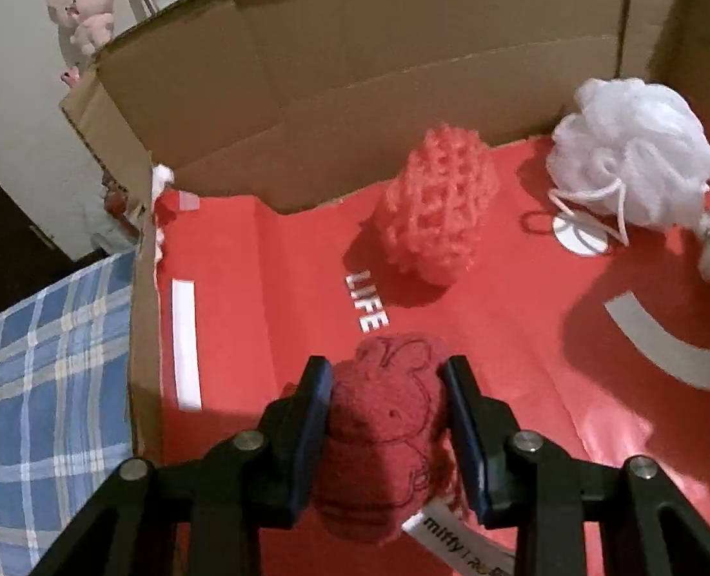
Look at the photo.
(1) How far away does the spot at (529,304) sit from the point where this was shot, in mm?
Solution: 171
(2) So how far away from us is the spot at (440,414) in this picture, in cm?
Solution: 9.9
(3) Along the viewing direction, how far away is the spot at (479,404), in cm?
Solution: 8.7
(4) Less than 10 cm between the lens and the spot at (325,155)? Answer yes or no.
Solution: no
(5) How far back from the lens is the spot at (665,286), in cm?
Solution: 15.7
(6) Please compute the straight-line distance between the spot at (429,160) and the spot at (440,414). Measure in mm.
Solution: 107
